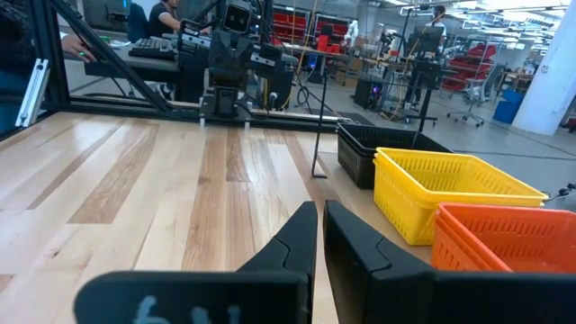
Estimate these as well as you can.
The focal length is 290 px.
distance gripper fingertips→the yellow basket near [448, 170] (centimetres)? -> 34.6 cm
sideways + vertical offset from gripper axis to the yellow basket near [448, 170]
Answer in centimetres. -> right by 20.0 cm; down by 9.0 cm
